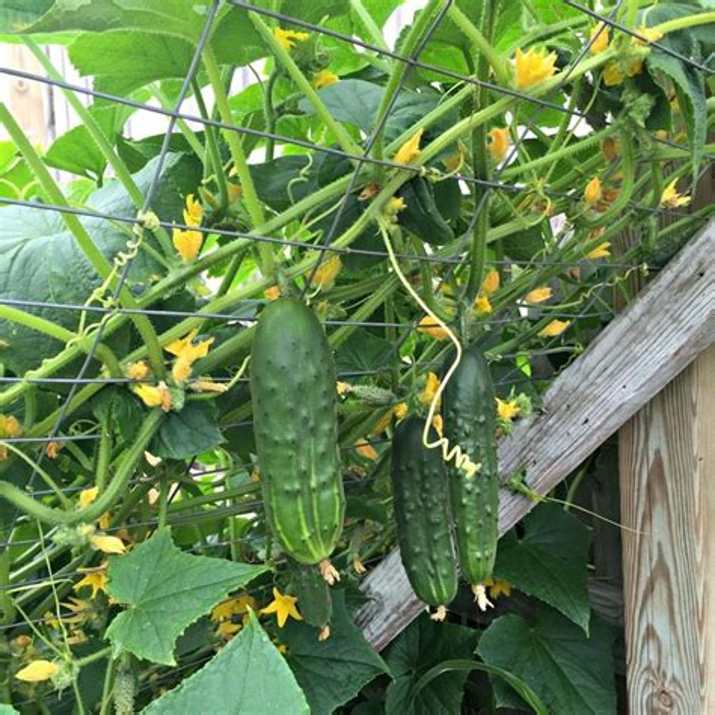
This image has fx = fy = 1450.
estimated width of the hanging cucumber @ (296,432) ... 4.4 cm
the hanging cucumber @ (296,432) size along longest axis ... 15.8 cm
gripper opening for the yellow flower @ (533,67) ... 2.7 cm
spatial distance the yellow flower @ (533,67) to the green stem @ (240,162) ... 18.0 cm
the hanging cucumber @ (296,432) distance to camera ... 81.3 cm
